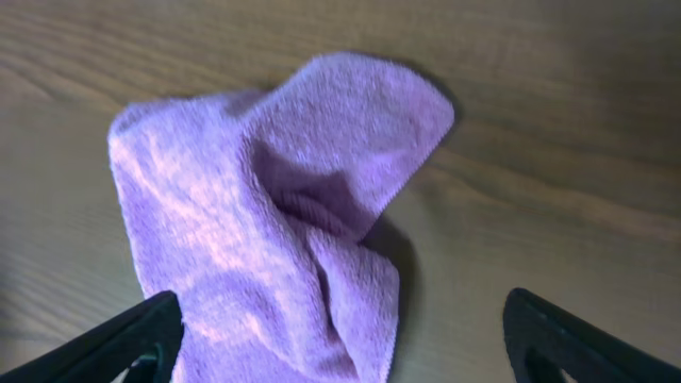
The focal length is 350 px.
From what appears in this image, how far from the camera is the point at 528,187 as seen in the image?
215 millimetres

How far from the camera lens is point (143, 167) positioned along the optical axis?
0.24 meters

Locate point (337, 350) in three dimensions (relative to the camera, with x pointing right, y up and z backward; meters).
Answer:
(0.000, -0.104, -0.224)

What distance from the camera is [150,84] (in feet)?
0.90

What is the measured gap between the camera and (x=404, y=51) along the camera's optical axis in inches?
9.40

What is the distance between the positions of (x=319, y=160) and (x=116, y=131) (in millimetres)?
155

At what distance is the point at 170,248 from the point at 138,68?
0.15m

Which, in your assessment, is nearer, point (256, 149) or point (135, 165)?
point (256, 149)

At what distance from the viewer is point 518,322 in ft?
0.29

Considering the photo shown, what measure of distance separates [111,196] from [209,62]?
0.427 ft

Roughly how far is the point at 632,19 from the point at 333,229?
229 millimetres

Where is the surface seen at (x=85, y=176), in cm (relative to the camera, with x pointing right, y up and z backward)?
(-20.3, 1.1, -27.6)

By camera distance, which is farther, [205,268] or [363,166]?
[205,268]

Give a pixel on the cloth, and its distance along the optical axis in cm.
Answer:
(235, 213), 21.7 cm

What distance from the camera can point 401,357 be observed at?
218 millimetres

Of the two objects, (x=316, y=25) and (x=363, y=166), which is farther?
(x=316, y=25)

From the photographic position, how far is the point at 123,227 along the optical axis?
0.26 metres

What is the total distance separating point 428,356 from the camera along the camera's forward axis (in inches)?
8.49
